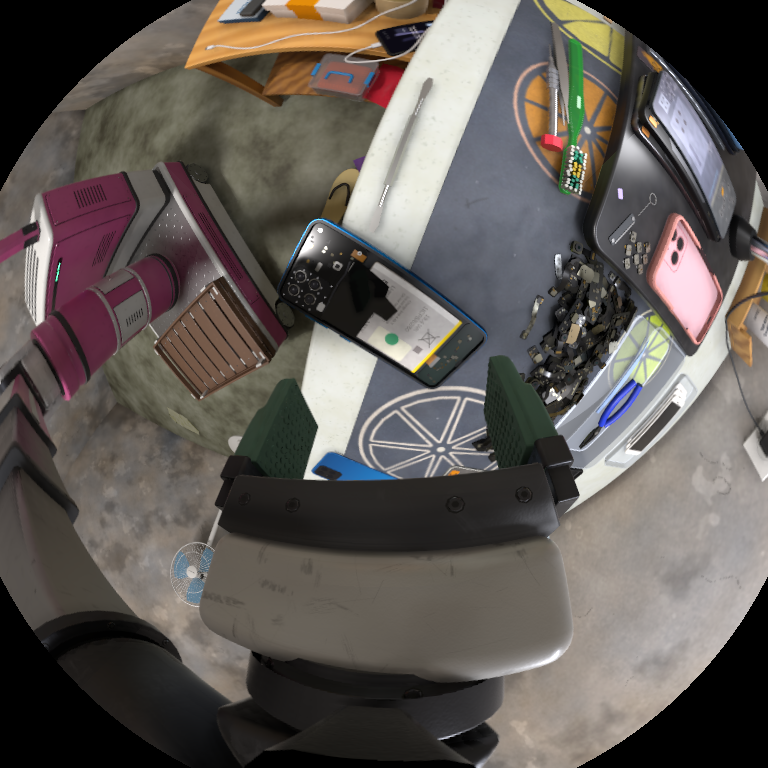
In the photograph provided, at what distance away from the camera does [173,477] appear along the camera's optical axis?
1474 millimetres

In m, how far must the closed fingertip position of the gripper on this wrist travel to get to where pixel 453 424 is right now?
0.166

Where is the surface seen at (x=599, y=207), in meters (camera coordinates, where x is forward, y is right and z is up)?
(0.106, 0.153, 0.125)

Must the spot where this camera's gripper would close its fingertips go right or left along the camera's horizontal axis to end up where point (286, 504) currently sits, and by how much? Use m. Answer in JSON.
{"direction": "left", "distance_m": 0.032}

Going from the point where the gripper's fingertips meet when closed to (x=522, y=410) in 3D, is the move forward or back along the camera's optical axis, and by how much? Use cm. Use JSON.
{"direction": "back", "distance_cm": 4.8}

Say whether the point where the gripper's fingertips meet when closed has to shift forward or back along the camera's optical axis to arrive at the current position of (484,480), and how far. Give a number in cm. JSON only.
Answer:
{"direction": "back", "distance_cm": 7.1}

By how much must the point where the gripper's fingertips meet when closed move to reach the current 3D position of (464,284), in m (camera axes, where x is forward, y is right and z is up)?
(0.048, 0.056, 0.081)

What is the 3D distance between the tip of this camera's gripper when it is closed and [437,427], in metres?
0.164

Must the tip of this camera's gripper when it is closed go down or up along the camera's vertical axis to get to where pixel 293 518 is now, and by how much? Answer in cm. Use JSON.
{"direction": "down", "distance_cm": 3.0}

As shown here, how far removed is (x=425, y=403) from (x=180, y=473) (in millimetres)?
2204

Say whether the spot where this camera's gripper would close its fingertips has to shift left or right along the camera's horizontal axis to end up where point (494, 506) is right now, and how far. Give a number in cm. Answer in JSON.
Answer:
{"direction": "right", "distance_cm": 2.2}

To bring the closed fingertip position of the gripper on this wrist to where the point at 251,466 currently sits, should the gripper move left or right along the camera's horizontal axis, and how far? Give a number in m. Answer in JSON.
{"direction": "left", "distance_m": 0.056}

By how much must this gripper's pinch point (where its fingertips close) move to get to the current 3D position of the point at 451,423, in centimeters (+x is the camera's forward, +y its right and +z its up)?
(14.3, 6.9, -3.7)

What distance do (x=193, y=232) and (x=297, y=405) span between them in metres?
0.851

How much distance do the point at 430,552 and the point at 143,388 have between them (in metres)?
2.321

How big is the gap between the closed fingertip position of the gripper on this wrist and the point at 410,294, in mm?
88

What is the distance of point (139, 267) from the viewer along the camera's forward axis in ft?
1.579

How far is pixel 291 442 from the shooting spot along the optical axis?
0.115m

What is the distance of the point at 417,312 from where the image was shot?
189mm

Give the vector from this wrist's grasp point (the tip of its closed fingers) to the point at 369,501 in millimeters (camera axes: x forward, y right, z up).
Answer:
(-70, -8, -24)
